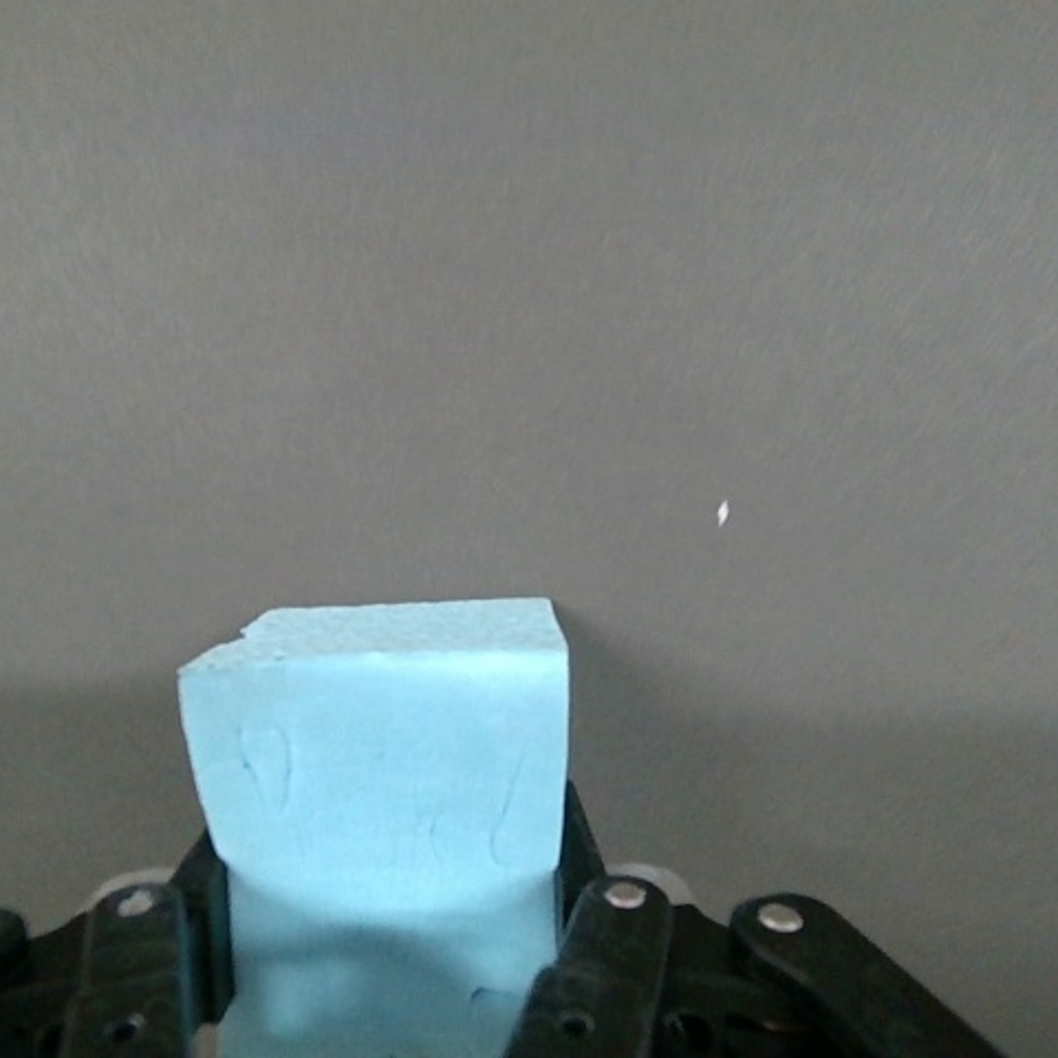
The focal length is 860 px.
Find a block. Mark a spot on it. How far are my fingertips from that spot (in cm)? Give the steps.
Where the fingertips would meet: at (407, 861), depth ~ 16.4 cm
Block: at (378, 748), depth ~ 12.8 cm
Ahead = object depth - fingertip depth = 12.8 - 16.4 = -3.6 cm
Right of the fingertips ~ -0.2 cm
Down from the fingertips ~ -3.1 cm
Straight-line distance = sqrt(ahead**2 + right**2 + down**2) = sqrt((-3.6)**2 + (-0.2)**2 + (-3.1)**2) = 4.8 cm
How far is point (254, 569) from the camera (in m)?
0.182
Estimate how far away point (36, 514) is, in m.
0.185
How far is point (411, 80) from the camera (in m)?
0.175
